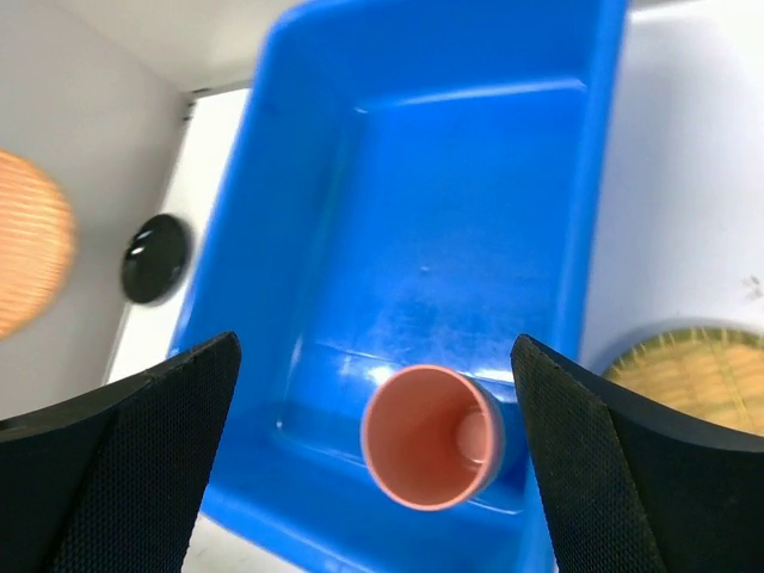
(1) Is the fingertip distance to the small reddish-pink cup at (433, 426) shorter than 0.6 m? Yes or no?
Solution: yes
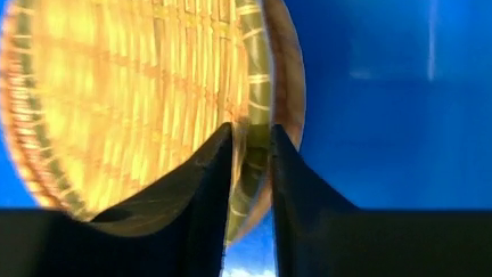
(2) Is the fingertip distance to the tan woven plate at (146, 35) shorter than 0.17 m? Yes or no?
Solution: yes
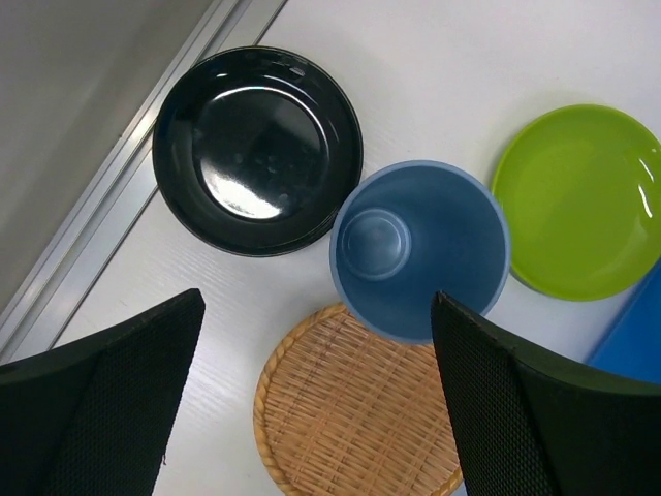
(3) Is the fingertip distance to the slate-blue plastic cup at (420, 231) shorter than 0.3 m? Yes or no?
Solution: yes
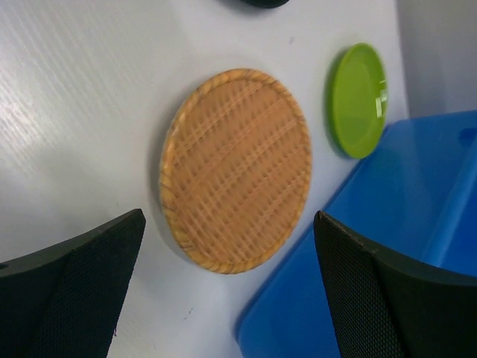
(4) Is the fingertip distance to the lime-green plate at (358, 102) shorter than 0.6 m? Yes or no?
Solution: yes
